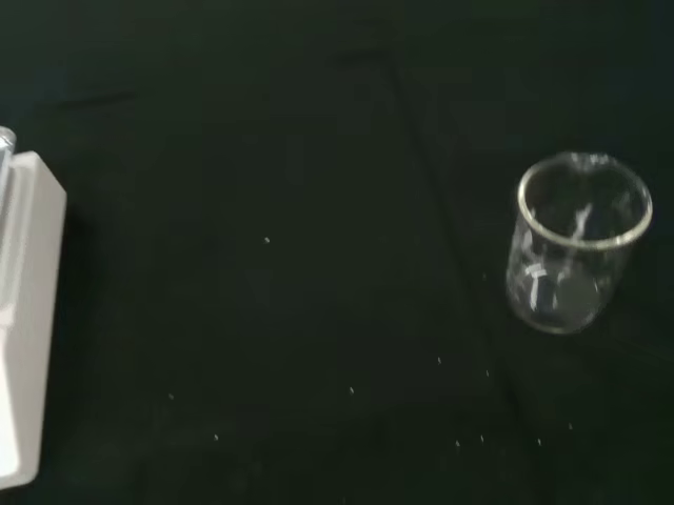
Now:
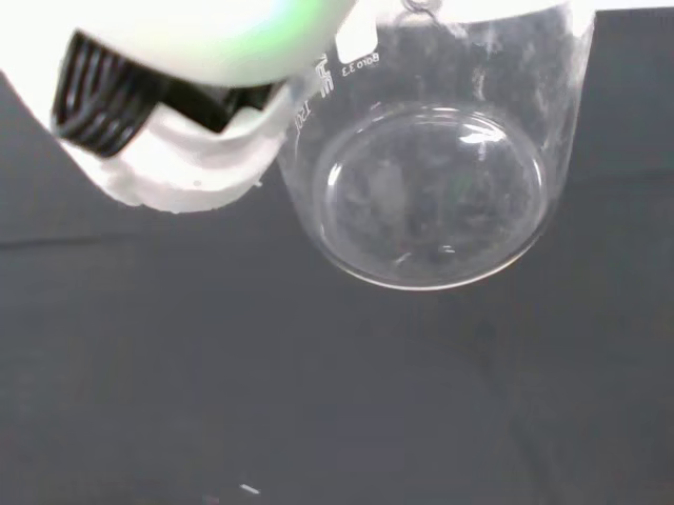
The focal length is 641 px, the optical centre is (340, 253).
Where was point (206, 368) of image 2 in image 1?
[237, 169]
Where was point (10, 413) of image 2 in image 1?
[117, 204]
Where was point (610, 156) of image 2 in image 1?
out of view
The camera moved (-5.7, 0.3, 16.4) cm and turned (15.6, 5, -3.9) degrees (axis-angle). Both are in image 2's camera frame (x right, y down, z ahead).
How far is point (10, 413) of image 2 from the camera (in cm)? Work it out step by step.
Match in image 1: (117, 204)
Lens distortion: small
With the camera's turn undone = (117, 204) rotated by (-15.6, -5, 3.9) degrees = (46, 364)
Shift in y = 364 − 413 = -49 px
Pixels from centre = 364 − 253 = 111 px
Depth = (focal length × move down − pixels from centre × move ahead) ÷ shift = (641 × 0.3 − 111 × 16.4) ÷ (-49) = (192.3 − 1820.4) ÷ (-49) = -1628.1 ÷ (-49) = 33.2 cm
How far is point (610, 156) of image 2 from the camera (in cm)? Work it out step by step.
Match in image 1: out of view, so can't triangulate
Depth ≈ 52.3 cm
